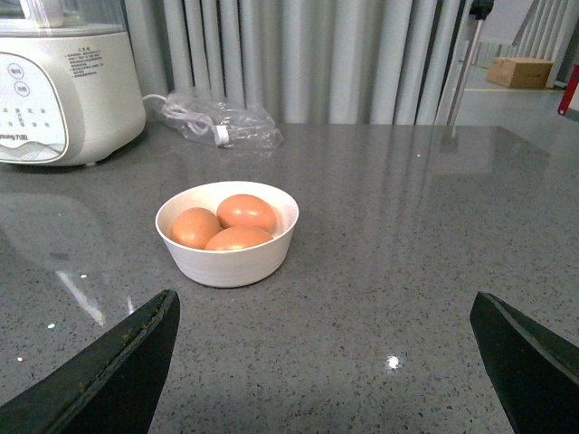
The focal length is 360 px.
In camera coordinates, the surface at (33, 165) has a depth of 51.7 cm.
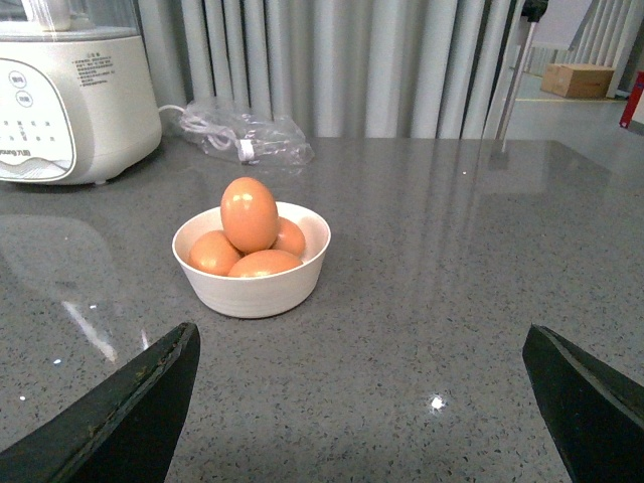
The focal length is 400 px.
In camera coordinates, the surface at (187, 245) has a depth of 31.0 cm.
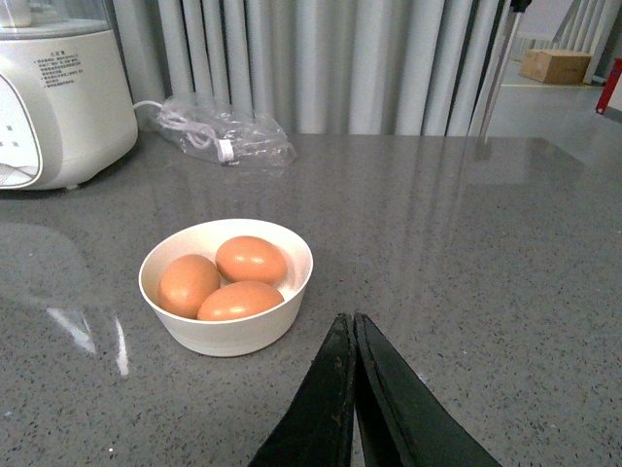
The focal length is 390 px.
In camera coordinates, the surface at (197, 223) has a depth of 41.5 cm.
